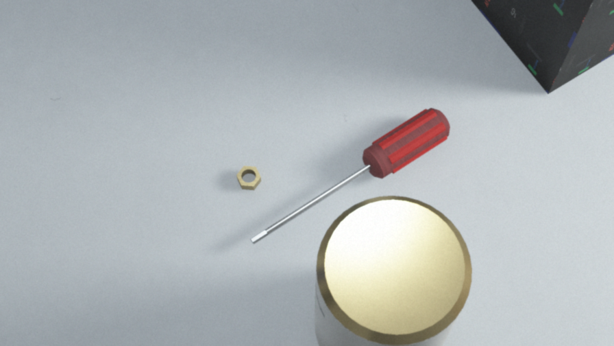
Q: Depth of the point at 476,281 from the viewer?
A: approximately 0.579m
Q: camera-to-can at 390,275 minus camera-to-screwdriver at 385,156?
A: approximately -0.121m
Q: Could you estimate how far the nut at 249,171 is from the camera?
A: approximately 0.602m
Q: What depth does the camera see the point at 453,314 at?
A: approximately 0.461m
